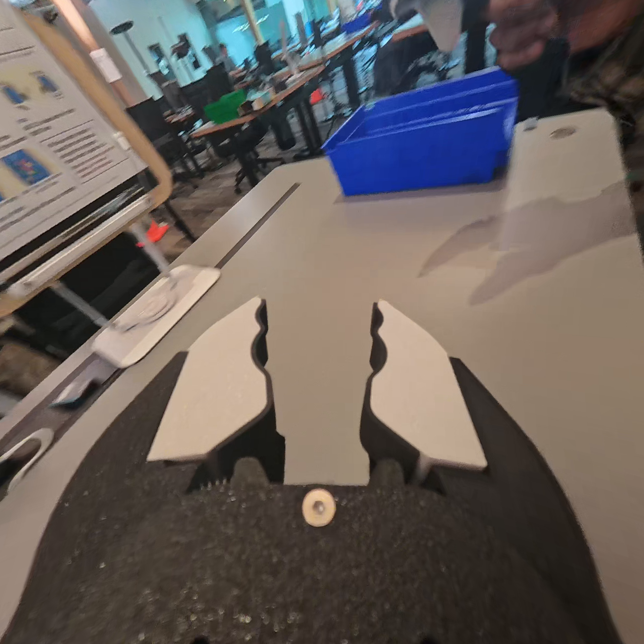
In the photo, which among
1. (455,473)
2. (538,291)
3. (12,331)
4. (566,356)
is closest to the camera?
(455,473)

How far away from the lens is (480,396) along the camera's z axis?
7.8cm

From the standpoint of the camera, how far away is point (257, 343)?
95 mm

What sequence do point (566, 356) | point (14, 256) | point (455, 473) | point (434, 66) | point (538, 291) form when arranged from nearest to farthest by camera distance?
point (455, 473) < point (566, 356) < point (538, 291) < point (14, 256) < point (434, 66)

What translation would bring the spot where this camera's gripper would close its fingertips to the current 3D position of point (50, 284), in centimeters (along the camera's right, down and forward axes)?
(-37.7, -4.2, 23.3)

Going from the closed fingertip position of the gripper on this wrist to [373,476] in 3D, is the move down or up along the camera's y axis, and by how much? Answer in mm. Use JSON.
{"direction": "down", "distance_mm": 43}

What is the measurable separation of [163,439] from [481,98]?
70.5cm

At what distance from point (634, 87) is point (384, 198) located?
1.037 feet

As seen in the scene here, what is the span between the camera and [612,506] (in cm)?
16.8

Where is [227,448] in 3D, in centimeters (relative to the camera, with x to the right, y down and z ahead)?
(-2.2, 3.0, 6.3)

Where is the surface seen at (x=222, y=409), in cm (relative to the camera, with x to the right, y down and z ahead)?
(-2.6, 2.3, 7.2)

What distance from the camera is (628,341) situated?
0.224 metres

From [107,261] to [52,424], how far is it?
89.1 cm

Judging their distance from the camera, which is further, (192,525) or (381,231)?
(381,231)

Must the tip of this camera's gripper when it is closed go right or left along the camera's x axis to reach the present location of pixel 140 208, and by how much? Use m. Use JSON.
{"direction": "left", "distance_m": 0.272}

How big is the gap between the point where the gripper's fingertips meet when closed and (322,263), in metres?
0.305

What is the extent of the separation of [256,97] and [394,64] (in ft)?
8.092

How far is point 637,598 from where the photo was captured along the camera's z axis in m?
0.144

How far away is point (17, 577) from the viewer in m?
0.260

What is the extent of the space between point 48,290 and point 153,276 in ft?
1.204

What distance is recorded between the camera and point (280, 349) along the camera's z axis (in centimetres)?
34.3

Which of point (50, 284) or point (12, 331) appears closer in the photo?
point (50, 284)

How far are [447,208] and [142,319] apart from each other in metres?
0.552

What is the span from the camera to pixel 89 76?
1.200 ft

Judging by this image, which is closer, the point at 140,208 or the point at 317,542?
the point at 317,542

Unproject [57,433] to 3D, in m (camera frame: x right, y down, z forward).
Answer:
(-0.367, 0.155, 0.375)

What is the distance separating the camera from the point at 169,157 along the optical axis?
3612 millimetres
